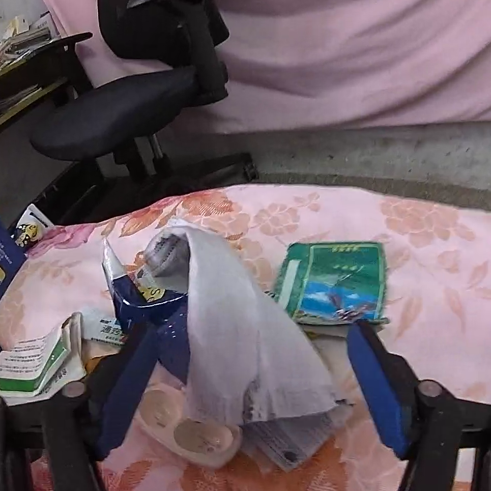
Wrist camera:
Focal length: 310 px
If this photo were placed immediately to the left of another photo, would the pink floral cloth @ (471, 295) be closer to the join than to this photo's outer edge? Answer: Yes.
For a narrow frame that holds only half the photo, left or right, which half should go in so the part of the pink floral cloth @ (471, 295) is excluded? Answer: Left.
